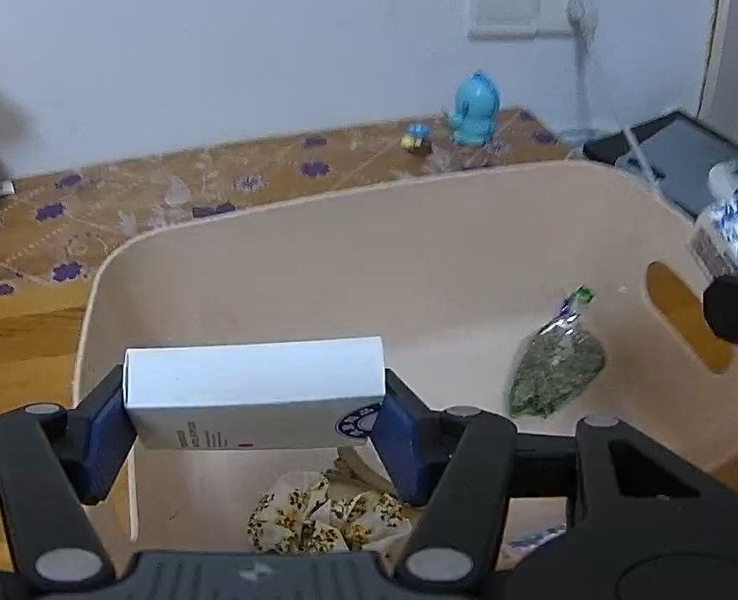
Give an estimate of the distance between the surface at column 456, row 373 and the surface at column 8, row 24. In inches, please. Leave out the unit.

19.1

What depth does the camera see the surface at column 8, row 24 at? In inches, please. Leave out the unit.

18.3

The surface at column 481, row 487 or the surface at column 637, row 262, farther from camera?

surface at column 637, row 262

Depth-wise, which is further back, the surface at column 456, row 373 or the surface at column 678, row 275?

surface at column 456, row 373

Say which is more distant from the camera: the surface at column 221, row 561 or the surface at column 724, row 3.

surface at column 724, row 3

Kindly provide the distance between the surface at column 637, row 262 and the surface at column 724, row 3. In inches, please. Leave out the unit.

23.3

